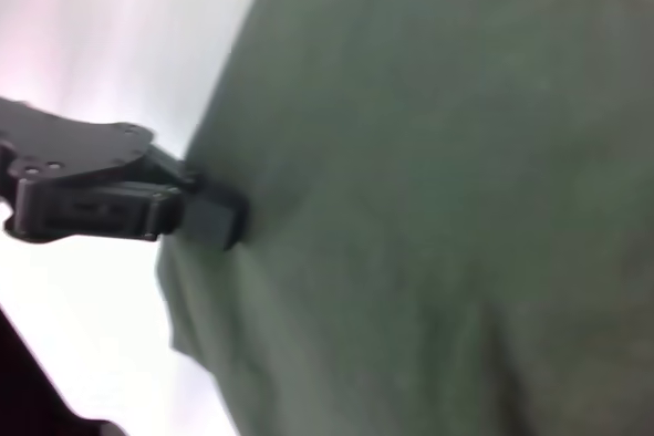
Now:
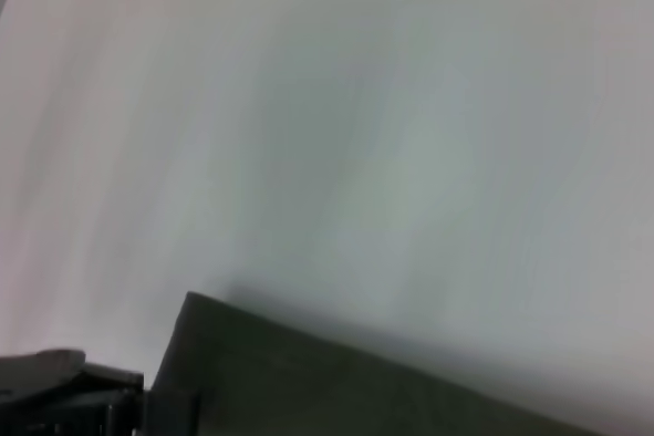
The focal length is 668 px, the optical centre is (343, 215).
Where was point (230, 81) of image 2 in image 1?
out of view
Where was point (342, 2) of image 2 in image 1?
out of view
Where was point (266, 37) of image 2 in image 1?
out of view
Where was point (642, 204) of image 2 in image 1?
out of view
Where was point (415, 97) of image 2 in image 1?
out of view
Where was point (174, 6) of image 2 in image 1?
out of view
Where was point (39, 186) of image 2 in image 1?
out of view
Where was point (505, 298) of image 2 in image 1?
out of view
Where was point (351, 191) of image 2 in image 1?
out of view
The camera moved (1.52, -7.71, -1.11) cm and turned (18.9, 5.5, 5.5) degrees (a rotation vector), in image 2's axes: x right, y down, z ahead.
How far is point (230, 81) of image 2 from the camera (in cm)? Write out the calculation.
In image 1: out of view, so can't triangulate
Estimated depth ≈ 43.5 cm
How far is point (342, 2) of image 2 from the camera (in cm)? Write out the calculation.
In image 1: out of view, so can't triangulate
Estimated depth ≈ 39.1 cm
